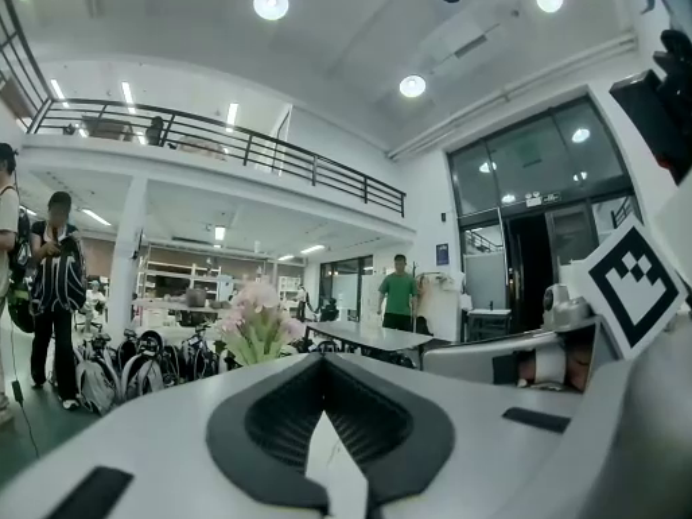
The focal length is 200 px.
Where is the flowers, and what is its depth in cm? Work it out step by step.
Location: (256, 321)
Edge pixels: (227, 351), (283, 308)
Size in pixels = √((283 − 227)² + (351 − 308)²) = 71 px
True size ≈ 11.7 cm
Distance from the camera = focal length × true size ÷ size in pixels = 200 × 11.7 ÷ 71 = 33.0 cm
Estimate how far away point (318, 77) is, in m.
3.483
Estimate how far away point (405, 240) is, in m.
4.306
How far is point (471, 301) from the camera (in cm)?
323.0
